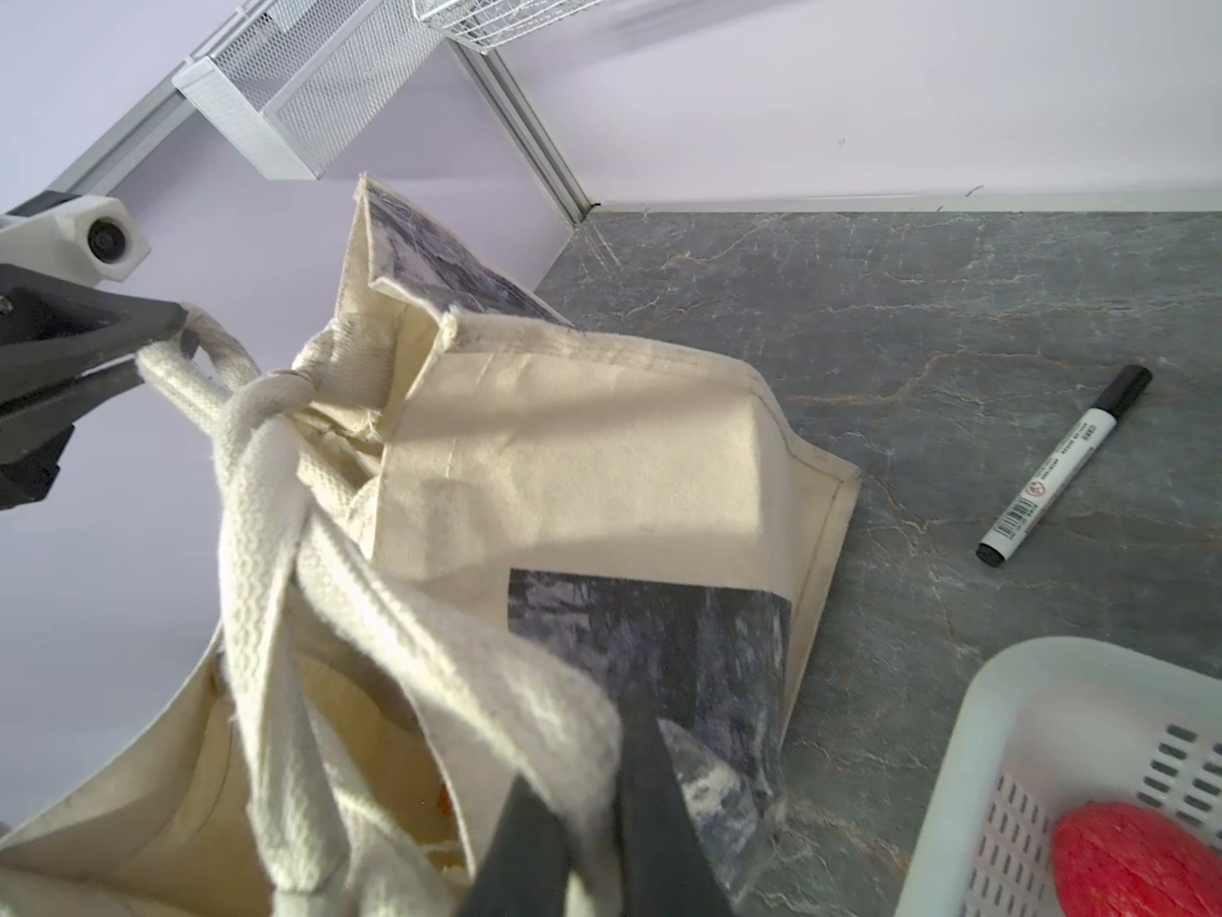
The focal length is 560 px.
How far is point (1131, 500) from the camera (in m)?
0.293
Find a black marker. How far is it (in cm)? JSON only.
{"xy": [1058, 468], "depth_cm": 30.6}
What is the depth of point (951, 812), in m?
0.189
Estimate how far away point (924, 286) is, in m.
0.429
